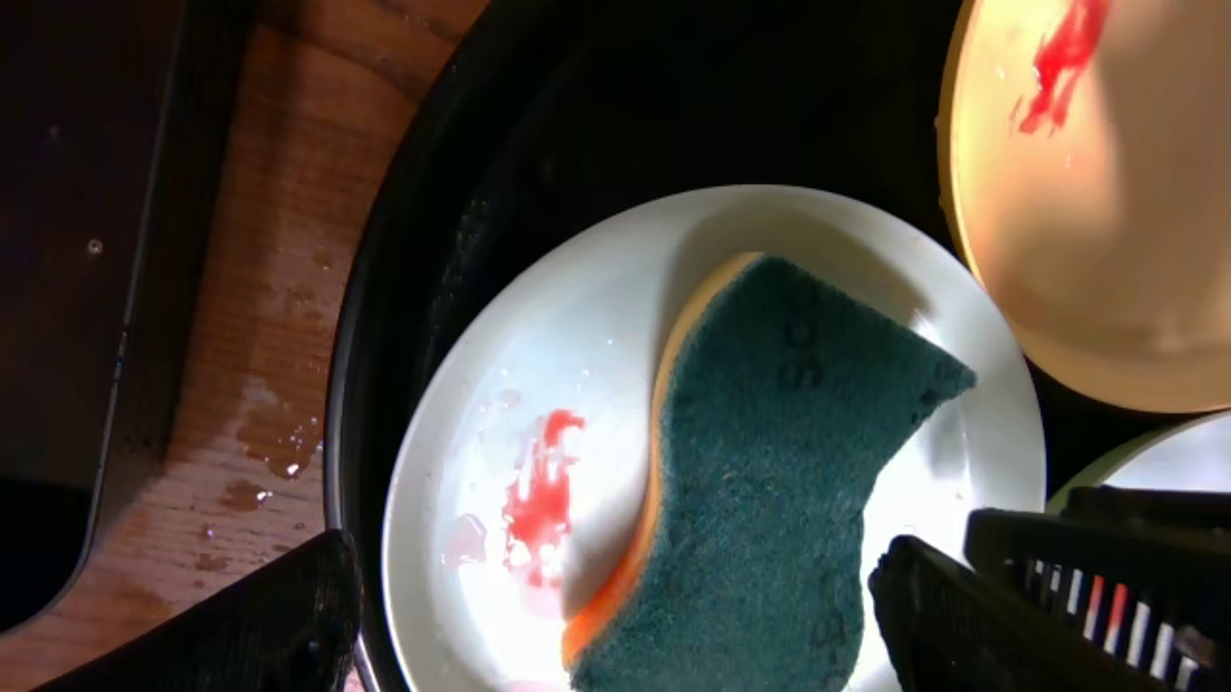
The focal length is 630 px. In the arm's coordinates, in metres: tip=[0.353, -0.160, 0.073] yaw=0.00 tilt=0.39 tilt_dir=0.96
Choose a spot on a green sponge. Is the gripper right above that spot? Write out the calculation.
Green sponge: pixel (808, 479)
Spot straight below the gripper: (551, 435)
Error right in the picture ≈ 0.059 m
Error up in the picture ≈ -0.005 m
Picture right, in the arm's axes = (cos(yaw), sin(yaw)) = (cos(0.00), sin(0.00)) = (1.000, 0.000)
Picture up, in the arm's axes = (-sin(yaw), cos(yaw)) = (0.000, 1.000)
Move = error right × picture right + error up × picture up = 0.059 × (1.000, 0.000) + (-0.005) × (0.000, 1.000) = (0.059, -0.005) m
Target = tip + move = (0.353, -0.160) + (0.059, -0.005) = (0.412, -0.165) m
Distance to move = √(0.059² + (-0.005)²) = 0.059 m
Lined up (within 0.02 m)? 0.059 ≥ 0.02, so no
